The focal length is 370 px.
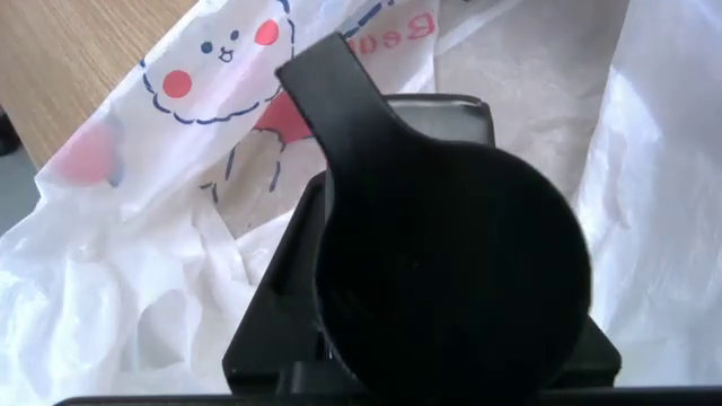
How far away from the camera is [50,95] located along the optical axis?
0.25 meters

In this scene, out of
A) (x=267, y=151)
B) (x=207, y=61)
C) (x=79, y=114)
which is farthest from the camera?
(x=79, y=114)

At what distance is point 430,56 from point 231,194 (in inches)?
4.85

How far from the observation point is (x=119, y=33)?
0.26m

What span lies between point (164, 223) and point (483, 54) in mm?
169

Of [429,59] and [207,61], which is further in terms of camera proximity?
[429,59]

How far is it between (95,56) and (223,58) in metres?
0.17

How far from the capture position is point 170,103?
145 millimetres

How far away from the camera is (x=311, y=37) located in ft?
0.56

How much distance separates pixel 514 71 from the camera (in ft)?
0.56

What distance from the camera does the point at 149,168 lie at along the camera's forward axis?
153 mm

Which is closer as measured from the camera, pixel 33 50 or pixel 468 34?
pixel 468 34

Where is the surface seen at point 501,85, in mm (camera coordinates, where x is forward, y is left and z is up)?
(170, -66, 54)

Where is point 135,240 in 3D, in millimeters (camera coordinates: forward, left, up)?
(152, 93, -16)

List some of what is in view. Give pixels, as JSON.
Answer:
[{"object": "black box", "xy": [276, 309]}]

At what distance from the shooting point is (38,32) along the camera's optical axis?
11.18 inches

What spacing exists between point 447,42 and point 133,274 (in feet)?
0.59

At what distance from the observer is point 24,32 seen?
0.29 m
